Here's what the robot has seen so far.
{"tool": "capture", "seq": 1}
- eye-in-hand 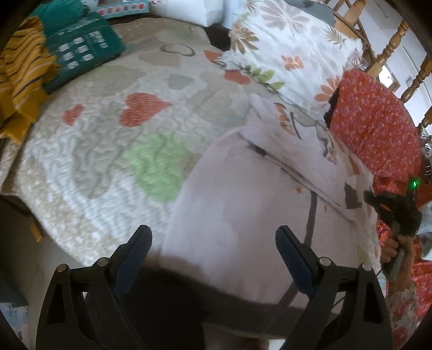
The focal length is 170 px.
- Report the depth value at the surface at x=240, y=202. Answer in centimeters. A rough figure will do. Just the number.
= 22
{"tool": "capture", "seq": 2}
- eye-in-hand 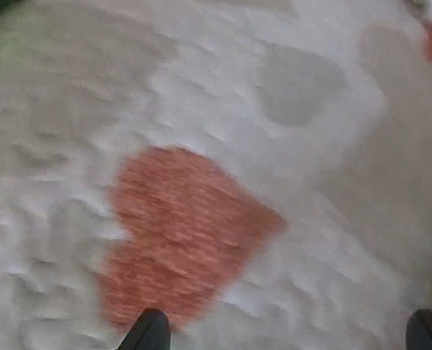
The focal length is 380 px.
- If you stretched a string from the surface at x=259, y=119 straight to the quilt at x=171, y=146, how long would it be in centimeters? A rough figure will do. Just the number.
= 5
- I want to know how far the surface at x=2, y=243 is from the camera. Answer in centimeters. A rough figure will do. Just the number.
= 15
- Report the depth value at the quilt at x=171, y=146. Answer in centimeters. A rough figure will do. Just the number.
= 19
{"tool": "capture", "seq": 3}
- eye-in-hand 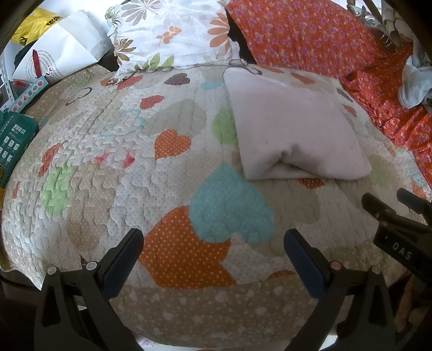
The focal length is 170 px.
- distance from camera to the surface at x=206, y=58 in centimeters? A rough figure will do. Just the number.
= 40
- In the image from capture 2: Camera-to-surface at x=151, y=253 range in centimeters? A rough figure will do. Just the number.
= 16
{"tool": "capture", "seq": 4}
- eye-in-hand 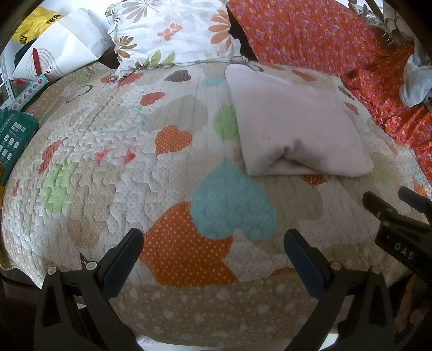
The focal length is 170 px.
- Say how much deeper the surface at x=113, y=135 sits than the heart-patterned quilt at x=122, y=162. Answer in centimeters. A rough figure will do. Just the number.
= 4
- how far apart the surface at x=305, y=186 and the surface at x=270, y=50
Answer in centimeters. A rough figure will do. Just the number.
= 57
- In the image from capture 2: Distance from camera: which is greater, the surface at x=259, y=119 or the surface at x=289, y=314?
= surface at x=259, y=119
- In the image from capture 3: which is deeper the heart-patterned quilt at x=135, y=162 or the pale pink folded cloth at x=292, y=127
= heart-patterned quilt
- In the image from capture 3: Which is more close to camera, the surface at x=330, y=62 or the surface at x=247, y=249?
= surface at x=247, y=249
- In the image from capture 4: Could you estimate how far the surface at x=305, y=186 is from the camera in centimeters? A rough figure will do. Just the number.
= 17
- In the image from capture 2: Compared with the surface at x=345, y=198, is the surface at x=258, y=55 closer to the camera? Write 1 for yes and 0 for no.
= 0
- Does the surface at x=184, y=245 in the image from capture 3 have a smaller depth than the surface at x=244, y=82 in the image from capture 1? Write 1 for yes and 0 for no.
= 1
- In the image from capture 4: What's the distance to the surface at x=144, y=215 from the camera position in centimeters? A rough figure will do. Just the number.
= 15
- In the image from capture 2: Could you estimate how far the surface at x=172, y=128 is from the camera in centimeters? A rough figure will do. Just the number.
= 19
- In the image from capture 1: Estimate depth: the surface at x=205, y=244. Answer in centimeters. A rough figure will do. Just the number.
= 18
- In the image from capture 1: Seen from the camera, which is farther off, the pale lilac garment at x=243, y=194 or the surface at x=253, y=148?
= surface at x=253, y=148
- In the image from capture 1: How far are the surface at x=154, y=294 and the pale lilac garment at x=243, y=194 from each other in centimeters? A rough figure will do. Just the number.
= 18
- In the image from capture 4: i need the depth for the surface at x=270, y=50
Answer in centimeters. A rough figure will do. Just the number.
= 45
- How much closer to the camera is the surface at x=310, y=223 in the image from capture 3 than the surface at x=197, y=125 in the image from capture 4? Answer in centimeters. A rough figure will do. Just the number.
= 9
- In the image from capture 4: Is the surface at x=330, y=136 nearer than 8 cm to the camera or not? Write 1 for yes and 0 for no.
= 0
